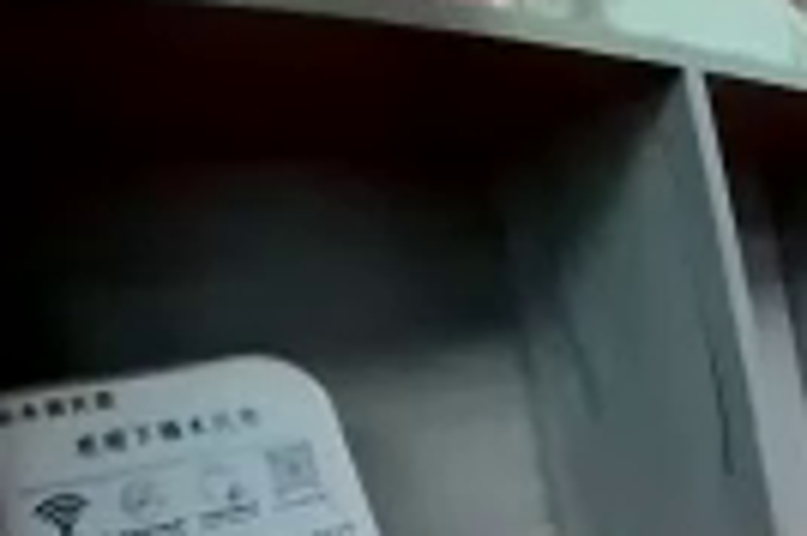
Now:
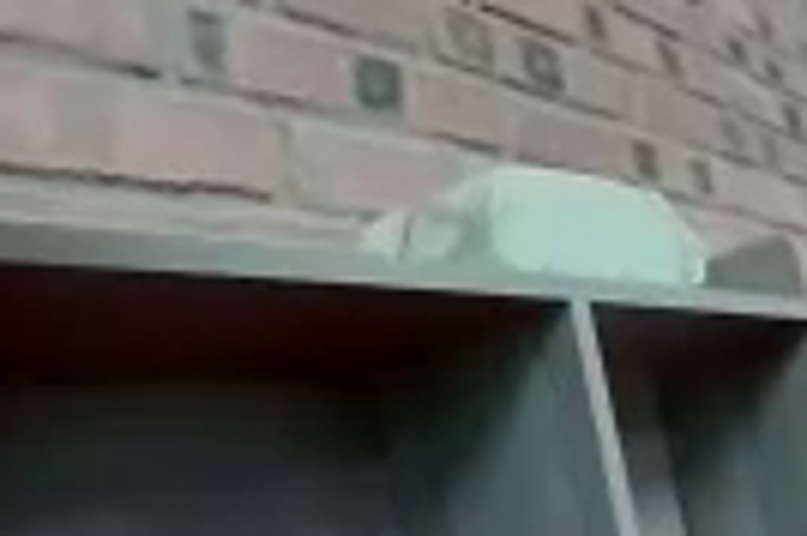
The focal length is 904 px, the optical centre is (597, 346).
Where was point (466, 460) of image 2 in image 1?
[581, 234]
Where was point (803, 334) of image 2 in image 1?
out of view
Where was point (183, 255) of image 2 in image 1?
out of view
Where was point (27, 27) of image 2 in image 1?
out of view
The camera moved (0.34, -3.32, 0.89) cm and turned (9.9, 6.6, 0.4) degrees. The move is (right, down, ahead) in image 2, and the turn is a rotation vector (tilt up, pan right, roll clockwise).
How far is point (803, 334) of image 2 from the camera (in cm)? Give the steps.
Match in image 1: out of view, so can't triangulate
Estimated depth ≈ 58.6 cm
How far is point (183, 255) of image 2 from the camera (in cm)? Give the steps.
Match in image 1: out of view, so can't triangulate
Estimated depth ≈ 24.0 cm
